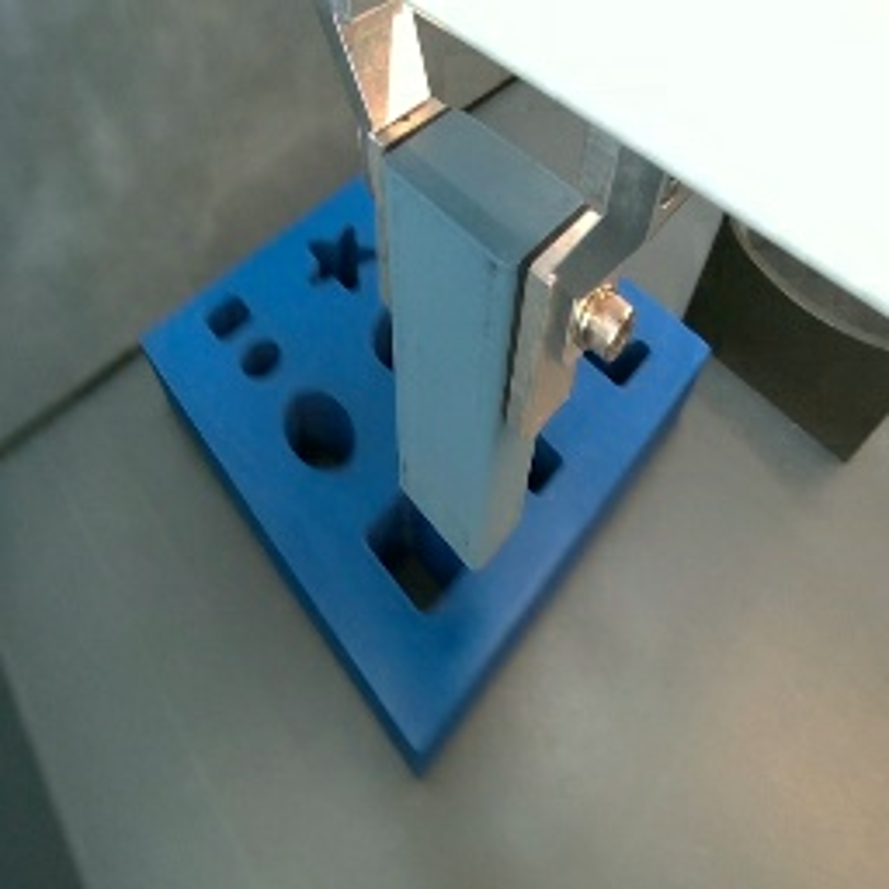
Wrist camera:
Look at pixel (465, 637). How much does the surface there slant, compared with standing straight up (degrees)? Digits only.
90
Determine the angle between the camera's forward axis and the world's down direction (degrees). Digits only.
35
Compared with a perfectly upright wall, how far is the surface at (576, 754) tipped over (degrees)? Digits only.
90
